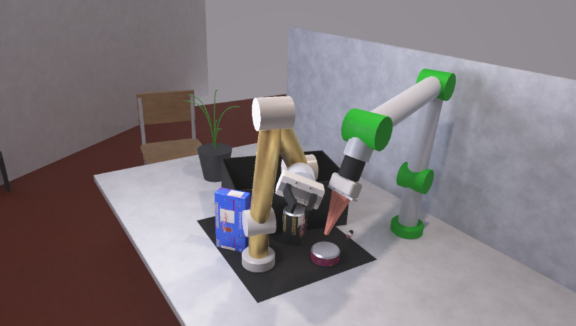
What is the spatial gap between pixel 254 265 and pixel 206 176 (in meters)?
0.624

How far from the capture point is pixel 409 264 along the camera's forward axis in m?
1.273

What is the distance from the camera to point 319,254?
4.069 feet

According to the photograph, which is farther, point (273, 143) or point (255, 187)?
point (255, 187)

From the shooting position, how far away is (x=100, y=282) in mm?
2509

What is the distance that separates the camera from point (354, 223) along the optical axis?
147.8cm

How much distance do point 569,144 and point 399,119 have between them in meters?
0.471

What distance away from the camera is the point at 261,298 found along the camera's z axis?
1.113 meters

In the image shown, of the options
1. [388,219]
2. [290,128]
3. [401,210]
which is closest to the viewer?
[290,128]

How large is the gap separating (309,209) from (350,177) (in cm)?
17.8

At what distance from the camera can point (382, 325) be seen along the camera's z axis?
1.043 meters

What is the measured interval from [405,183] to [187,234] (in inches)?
27.78

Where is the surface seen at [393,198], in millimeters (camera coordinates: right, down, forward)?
(404, 136, 1655)

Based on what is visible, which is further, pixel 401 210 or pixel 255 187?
pixel 401 210

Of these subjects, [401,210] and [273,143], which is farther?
[401,210]

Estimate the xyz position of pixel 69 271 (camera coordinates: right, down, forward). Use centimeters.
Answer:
(-130.6, 64.8, 258.9)

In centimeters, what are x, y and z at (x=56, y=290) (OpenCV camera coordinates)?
(-130.3, 71.5, 243.2)

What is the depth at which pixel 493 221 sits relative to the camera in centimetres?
134.7

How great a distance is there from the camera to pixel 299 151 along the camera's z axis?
3.479 feet

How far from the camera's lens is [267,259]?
1208 mm

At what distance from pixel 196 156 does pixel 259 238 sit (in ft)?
2.893

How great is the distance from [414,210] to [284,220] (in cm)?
41.5

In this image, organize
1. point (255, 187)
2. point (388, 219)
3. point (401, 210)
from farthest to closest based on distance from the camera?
point (388, 219) > point (401, 210) > point (255, 187)
